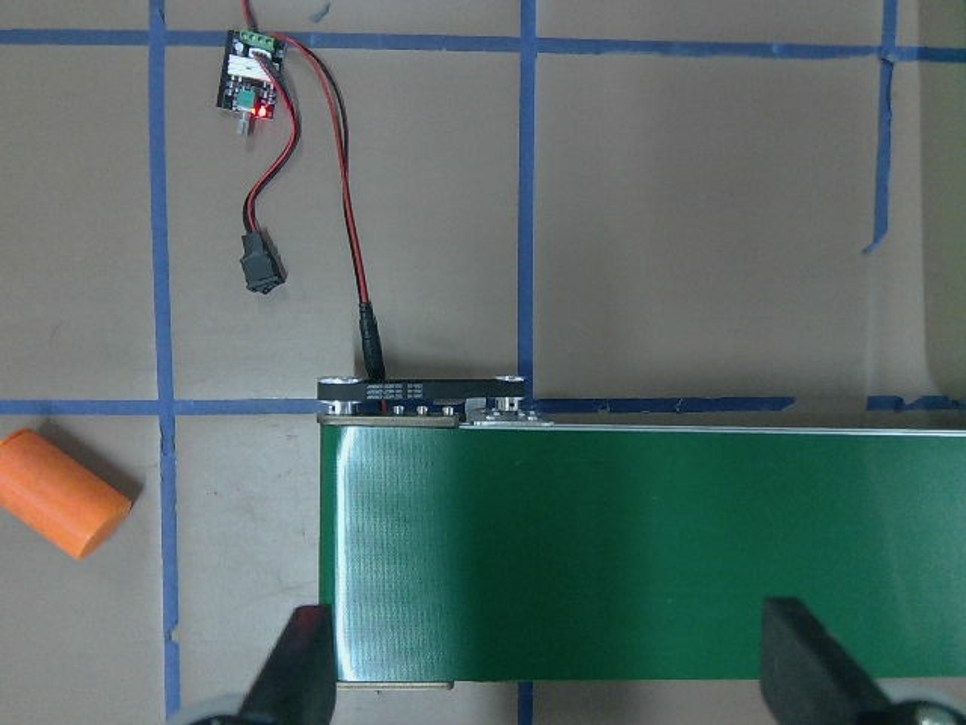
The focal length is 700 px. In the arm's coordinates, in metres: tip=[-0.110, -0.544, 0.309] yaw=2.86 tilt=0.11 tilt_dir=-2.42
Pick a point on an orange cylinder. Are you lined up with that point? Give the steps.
Orange cylinder: at (49, 490)
Where the gripper would land: (487, 458)
Offset right in the picture: about -0.265 m
Offset up in the picture: about -0.017 m
Picture right, in the arm's axes = (cos(yaw), sin(yaw)) = (cos(2.86), sin(2.86)) = (-0.961, 0.278)
Picture up, in the arm's axes = (-sin(yaw), cos(yaw)) = (-0.278, -0.961)
Move = offset right * picture right + offset up * picture up = -0.265 * (-0.961, 0.278) + (-0.017) * (-0.278, -0.961) = (0.259, -0.057) m
Goal = tip + move = (-0.110, -0.544) + (0.259, -0.057) = (0.149, -0.601) m
Distance to move = sqrt(0.259^2 + (-0.057)^2) = 0.265 m
Lined up (within 0.02 m)? 0.265 >= 0.02, so no
